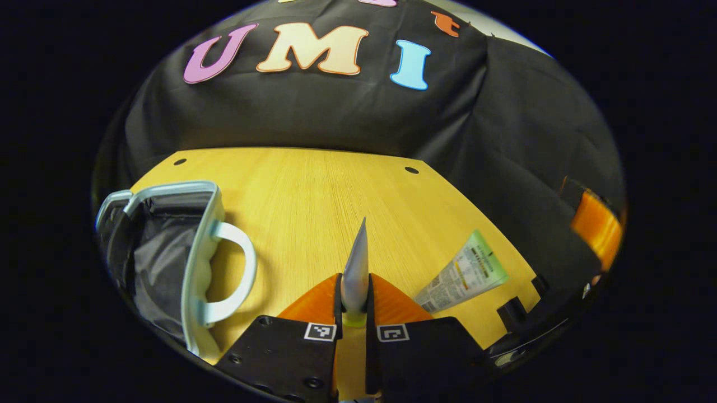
In camera coordinates, the table near x=313, y=190 has a depth of 15.5 inches.
In the real scene, the table near x=313, y=190 and point x=252, y=90 are separated by 18.6 inches, point to point.
The distance from point x=288, y=197 to point x=375, y=139 is 18.5 inches.
Seen from the camera, point x=298, y=162 lies at a depth of 20.2 inches.
The actual distance between point x=455, y=239 and point x=414, y=174 is close to 13.4 inches.
The distance of point x=298, y=162 from point x=409, y=242 is about 16.2 inches.
In camera coordinates, point x=288, y=197 has a depth of 13.8 inches.
